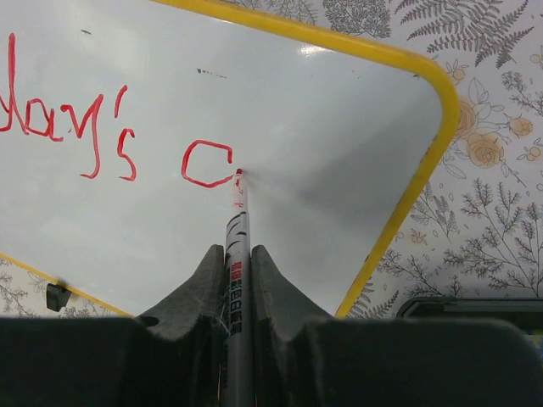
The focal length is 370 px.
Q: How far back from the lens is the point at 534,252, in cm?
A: approx. 34.0cm
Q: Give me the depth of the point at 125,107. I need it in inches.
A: approx. 7.6in
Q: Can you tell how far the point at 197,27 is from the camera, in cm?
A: approx. 15.6cm
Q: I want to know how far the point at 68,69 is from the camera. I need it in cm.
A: approx. 19.2cm
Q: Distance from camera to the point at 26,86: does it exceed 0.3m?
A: no
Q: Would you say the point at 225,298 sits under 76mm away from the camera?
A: no
